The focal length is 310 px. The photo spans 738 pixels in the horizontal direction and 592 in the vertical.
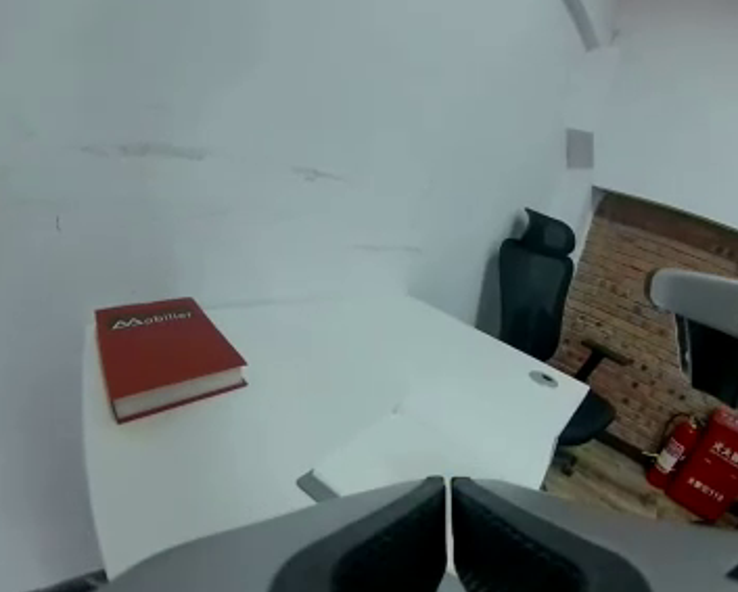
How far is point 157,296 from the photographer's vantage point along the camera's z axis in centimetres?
54.4

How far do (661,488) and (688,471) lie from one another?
0.201m

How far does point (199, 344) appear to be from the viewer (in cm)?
43.4

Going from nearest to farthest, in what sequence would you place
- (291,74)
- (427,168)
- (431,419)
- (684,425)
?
(431,419) < (291,74) < (427,168) < (684,425)

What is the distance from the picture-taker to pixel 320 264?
749 mm

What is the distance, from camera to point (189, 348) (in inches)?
16.48

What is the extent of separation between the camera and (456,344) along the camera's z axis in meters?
0.674

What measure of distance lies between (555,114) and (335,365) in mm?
1460

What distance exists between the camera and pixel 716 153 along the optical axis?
87.6cm

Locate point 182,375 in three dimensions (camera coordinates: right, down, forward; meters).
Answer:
(-0.228, 0.090, 0.363)

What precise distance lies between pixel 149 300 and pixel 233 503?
1.399 ft

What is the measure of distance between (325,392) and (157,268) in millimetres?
372

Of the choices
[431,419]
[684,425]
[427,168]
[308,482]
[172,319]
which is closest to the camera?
[308,482]

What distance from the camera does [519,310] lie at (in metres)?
1.234

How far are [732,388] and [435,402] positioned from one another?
0.366 meters

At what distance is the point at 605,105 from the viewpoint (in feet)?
4.058

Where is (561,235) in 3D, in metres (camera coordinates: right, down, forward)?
(0.845, -0.293, 1.238)

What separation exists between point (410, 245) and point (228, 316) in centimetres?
53.3

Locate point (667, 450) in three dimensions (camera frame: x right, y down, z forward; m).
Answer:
(1.530, 0.800, 1.057)

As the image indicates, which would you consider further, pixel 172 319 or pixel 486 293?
pixel 486 293

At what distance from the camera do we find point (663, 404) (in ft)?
3.878

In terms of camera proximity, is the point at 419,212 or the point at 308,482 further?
the point at 419,212

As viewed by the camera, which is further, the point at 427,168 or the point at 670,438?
the point at 670,438
